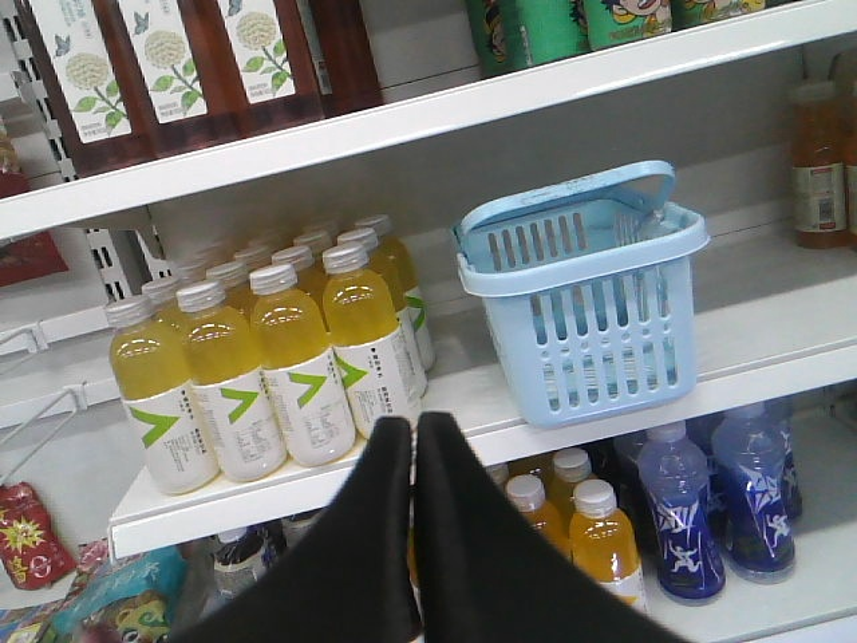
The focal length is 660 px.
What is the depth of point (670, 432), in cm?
69.1
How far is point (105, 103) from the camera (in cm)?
54.2
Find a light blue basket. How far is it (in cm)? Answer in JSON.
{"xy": [576, 264], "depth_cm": 50.1}
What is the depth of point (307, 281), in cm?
61.0
